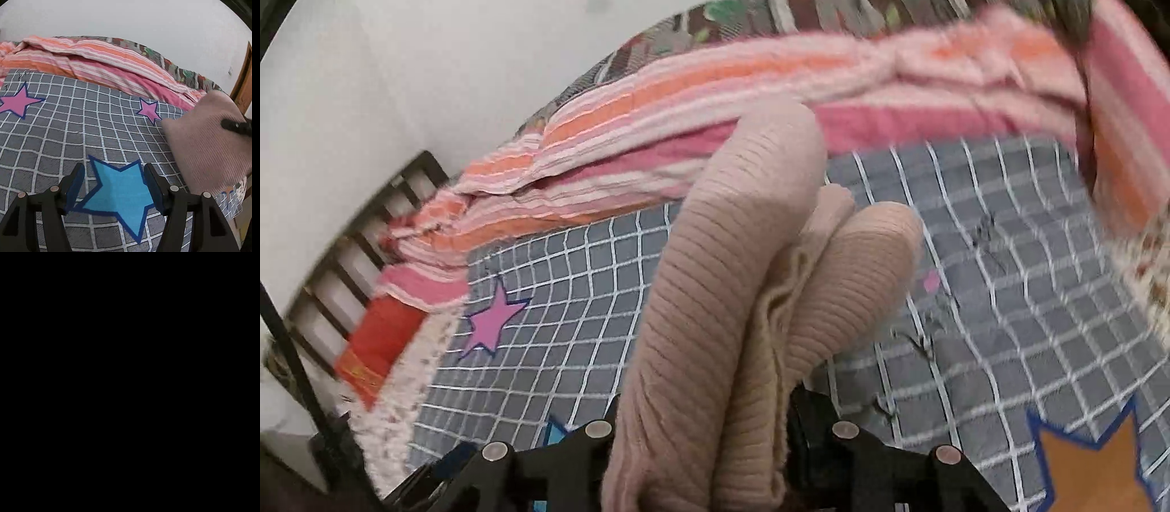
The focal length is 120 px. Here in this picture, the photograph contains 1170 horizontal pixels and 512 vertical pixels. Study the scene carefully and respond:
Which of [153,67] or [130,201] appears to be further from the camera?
[153,67]

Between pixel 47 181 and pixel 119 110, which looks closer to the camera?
pixel 47 181

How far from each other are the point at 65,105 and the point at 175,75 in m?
0.598

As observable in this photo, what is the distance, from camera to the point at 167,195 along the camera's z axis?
6.9cm

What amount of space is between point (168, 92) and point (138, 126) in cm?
24.1

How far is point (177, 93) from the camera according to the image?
1.745 ft

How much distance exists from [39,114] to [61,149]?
0.436 feet

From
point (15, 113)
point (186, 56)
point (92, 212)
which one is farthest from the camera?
point (186, 56)

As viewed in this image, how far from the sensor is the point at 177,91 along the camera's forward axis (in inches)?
20.46

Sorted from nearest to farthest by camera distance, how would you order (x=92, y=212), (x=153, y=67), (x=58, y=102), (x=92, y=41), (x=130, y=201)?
(x=92, y=212) < (x=130, y=201) < (x=58, y=102) < (x=92, y=41) < (x=153, y=67)

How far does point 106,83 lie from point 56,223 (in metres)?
0.437

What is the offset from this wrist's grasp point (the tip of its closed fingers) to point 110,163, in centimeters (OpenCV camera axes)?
(-1.5, 2.6, 8.9)

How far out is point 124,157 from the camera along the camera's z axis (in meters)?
0.249

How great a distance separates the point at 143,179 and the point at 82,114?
23.6cm

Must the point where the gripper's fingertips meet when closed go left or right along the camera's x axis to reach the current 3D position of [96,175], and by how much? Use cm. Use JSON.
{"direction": "left", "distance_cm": 3.5}

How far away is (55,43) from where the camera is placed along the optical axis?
32.2 cm

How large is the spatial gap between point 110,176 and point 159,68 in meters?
0.528

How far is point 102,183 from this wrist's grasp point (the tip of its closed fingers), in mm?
71

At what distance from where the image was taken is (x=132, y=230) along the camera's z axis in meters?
0.124

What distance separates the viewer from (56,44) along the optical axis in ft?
1.048

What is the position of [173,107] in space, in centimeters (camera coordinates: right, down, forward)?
(21.1, -8.5, 50.0)

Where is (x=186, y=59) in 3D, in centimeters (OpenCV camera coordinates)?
(40.5, -43.7, 62.1)

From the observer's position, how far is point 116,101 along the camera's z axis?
415mm

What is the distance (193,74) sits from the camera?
630 mm

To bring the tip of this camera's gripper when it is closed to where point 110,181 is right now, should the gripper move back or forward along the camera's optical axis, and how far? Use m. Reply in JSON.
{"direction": "forward", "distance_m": 0.055}

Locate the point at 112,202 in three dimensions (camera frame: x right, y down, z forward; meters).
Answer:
(-0.018, 0.114, 0.151)

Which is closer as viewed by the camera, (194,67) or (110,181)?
(110,181)
